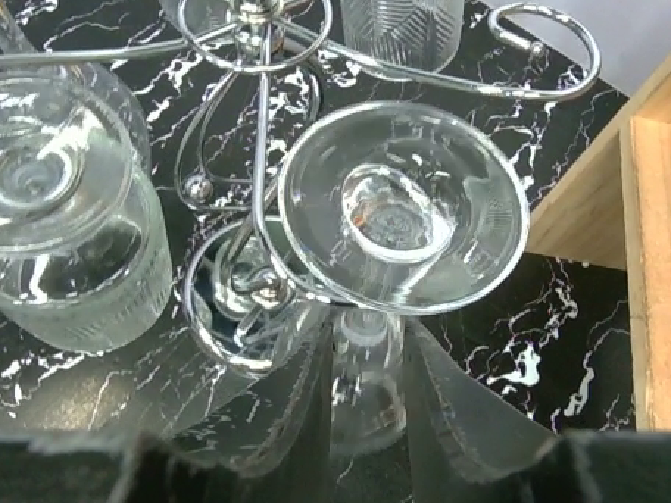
Q1. Not the pixel distance, the real one: how far is point [405, 489] from point [221, 150] in m?
A1. 0.350 m.

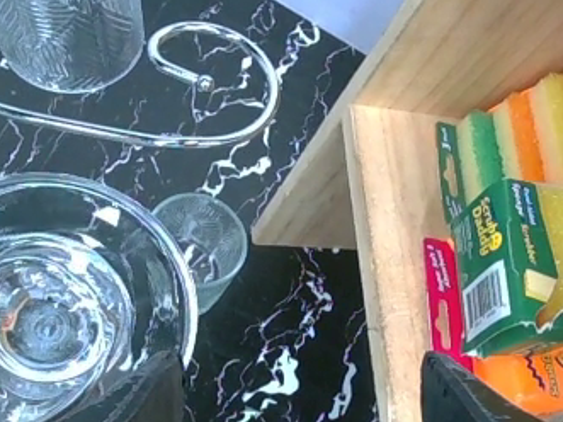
Q2. Not the pixel distance, the real one: how far is point [291, 293] from point [0, 264] in m?
A2. 0.415 m.

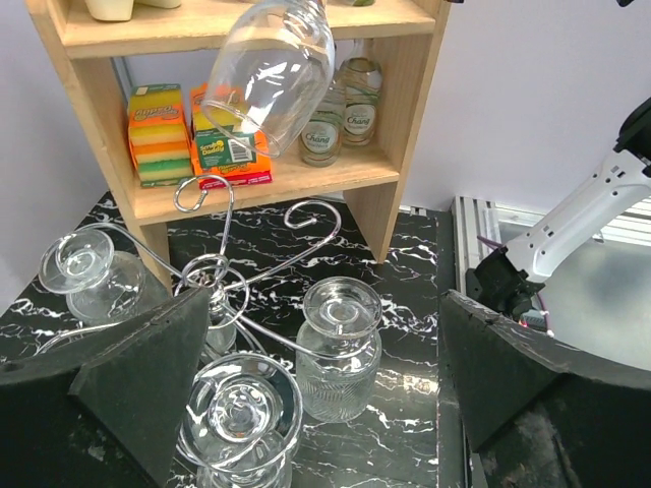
Q3. Not the pixel distance, the real one: how far is point [510, 65] from point [359, 326] in m?
A3. 0.625 m.

